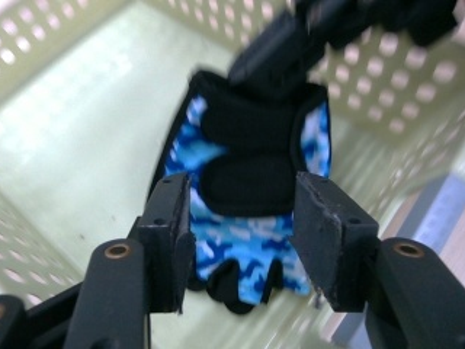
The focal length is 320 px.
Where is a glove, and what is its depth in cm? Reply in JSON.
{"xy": [241, 141], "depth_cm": 14.6}
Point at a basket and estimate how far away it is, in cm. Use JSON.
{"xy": [45, 95], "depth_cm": 24.4}
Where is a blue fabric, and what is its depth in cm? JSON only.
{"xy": [244, 239], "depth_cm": 16.2}
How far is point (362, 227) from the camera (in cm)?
7.0
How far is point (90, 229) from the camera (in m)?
0.199
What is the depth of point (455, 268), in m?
0.180
